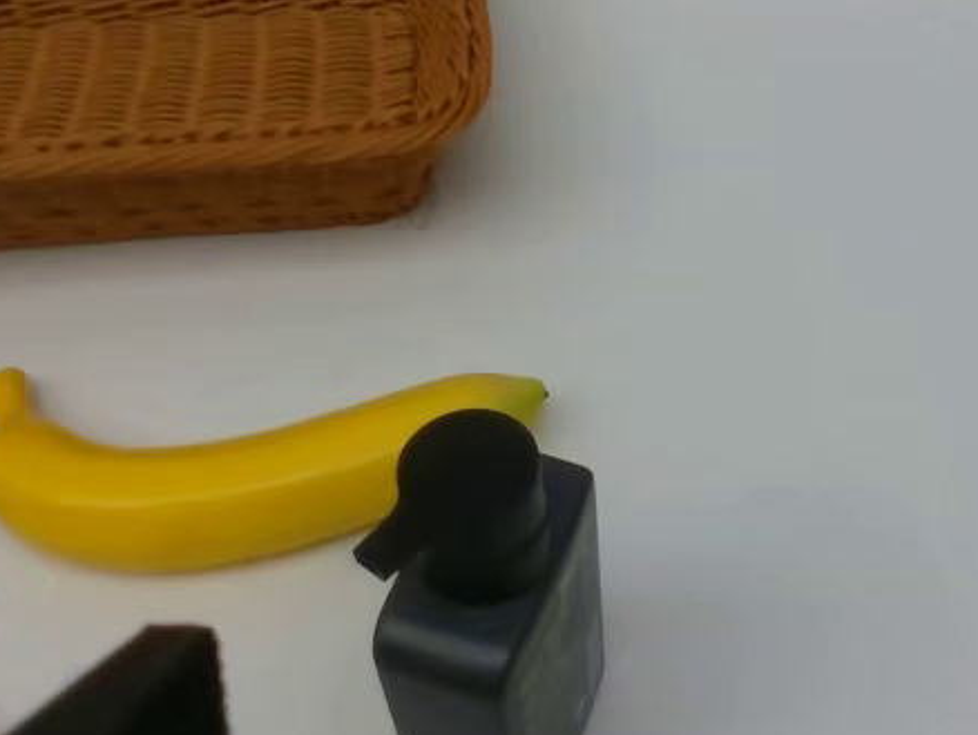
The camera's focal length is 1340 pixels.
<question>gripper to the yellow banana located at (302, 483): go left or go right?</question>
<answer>Left</answer>
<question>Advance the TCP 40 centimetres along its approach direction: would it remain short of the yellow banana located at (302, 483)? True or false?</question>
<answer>False</answer>
